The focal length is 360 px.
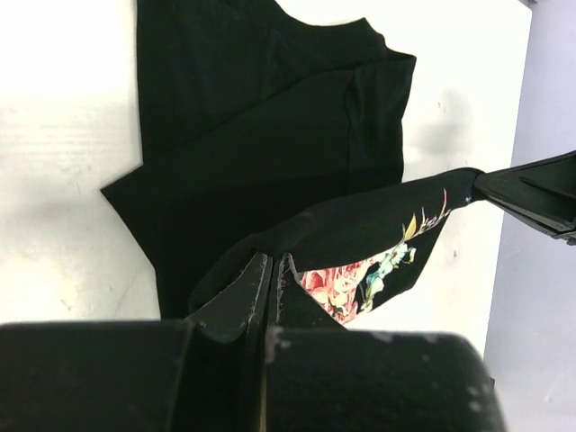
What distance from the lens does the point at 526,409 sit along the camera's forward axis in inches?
27.81

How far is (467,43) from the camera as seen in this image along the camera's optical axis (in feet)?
1.539

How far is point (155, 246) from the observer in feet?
0.791

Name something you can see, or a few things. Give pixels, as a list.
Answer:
- pinched hem [360, 225]

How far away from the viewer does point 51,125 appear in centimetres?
19.3

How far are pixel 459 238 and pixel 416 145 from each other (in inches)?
8.06

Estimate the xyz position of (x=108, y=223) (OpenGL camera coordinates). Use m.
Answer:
(-0.111, -0.004, -0.220)

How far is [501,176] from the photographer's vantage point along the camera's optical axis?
30.0 centimetres

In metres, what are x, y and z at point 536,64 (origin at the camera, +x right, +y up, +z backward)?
(0.438, 0.266, -0.615)

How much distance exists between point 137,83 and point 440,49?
1.220ft

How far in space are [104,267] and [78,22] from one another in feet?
0.466

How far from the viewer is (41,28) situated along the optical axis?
0.184 m

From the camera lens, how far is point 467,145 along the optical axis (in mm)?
513

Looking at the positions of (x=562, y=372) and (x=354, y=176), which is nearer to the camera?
(x=354, y=176)

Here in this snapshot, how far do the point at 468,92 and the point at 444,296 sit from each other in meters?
0.302

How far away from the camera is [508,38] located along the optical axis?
21.59 inches

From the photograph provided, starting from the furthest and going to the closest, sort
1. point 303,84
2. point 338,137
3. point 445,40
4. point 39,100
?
point 445,40 → point 338,137 → point 303,84 → point 39,100

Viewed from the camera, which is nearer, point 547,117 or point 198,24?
point 198,24
